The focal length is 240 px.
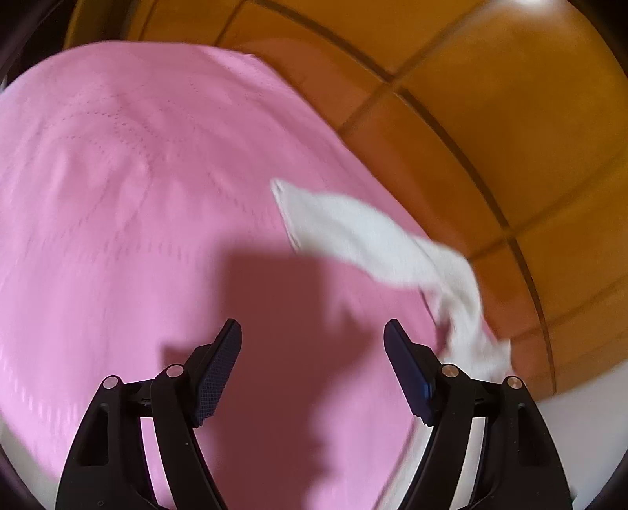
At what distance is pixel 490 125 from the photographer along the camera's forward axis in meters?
0.294

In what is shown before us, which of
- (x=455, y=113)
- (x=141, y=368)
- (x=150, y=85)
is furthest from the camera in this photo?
(x=455, y=113)

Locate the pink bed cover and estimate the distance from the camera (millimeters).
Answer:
(118,196), 147 millimeters

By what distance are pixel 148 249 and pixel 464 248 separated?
54.7 cm

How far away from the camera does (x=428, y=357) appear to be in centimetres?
8.0

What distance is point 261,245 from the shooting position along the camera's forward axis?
217mm

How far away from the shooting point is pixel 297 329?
202 millimetres

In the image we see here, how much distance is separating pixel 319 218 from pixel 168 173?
16.6 cm

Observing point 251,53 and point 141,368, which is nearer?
point 141,368

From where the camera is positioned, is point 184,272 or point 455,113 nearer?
point 184,272

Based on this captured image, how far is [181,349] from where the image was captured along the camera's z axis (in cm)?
13.9

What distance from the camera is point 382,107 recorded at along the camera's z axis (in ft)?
1.190

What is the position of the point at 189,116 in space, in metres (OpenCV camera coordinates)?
(-0.151, -0.169, 0.227)

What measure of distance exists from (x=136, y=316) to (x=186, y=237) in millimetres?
75

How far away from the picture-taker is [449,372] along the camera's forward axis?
6.9 centimetres

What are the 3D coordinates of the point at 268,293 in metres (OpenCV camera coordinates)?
(-0.039, 0.031, 0.201)

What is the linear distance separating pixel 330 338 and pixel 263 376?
7.6 centimetres

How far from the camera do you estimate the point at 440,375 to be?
0.223 feet
